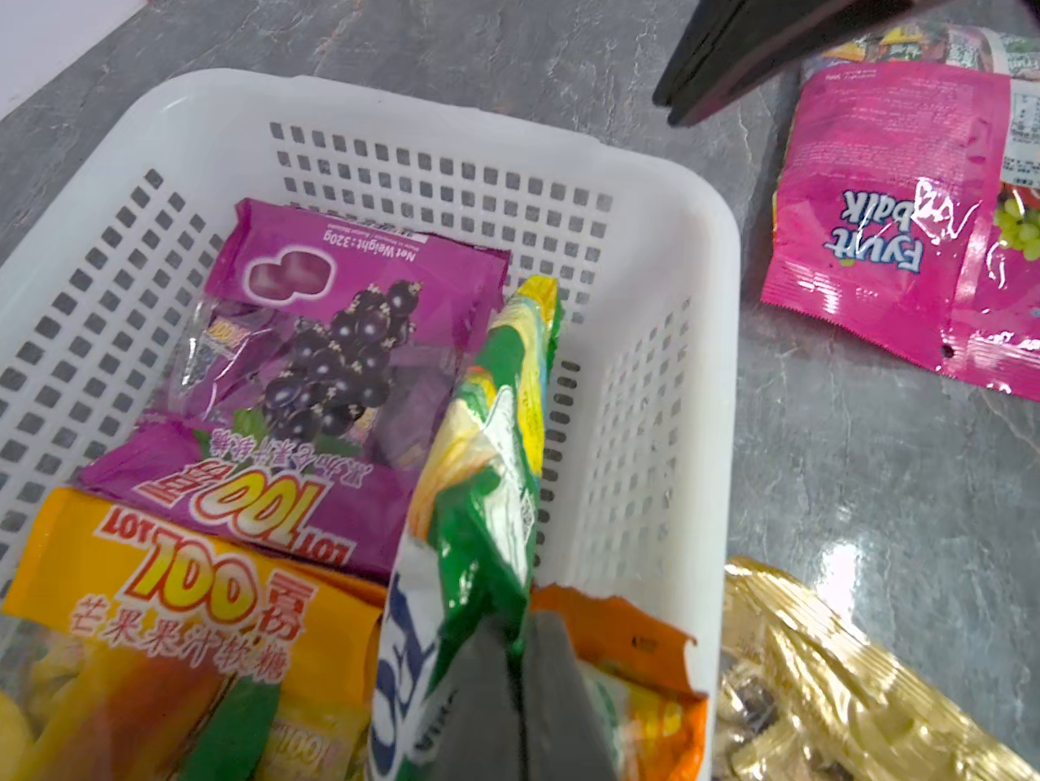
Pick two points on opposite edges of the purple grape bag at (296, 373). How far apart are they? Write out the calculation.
Actual size: about 12.9 cm
Edges: (228, 539), (359, 224)
Apparent size = sqrt((359 - 228)^2 + (539 - 224)^2) = 341 px
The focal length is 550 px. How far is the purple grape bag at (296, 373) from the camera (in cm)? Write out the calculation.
Depth = focal length * actual size / apparent size = 550 * 12.9 / 341 = 20.8 cm
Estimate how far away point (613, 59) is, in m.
0.42
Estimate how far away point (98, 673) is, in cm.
17.5
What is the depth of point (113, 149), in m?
0.23
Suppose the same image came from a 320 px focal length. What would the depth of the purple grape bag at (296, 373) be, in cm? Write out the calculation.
Depth = focal length * actual size / apparent size = 320 * 12.9 / 341 = 12.1 cm
